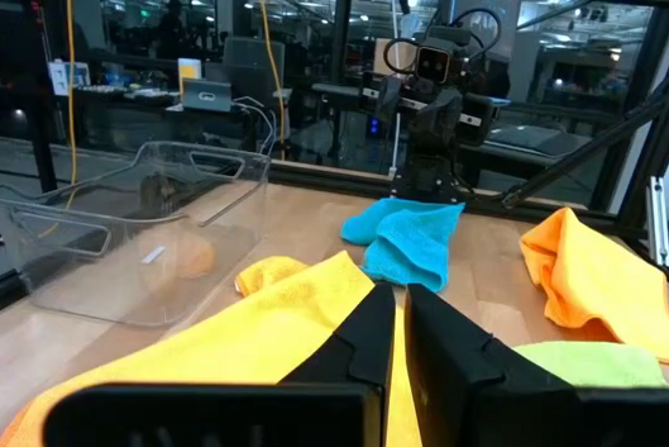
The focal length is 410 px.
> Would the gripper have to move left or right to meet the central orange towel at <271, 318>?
Left.
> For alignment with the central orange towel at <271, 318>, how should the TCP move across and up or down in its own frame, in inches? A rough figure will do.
4 inches to the left; 6 inches down.
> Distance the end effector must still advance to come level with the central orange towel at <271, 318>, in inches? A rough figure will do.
About 9 inches.
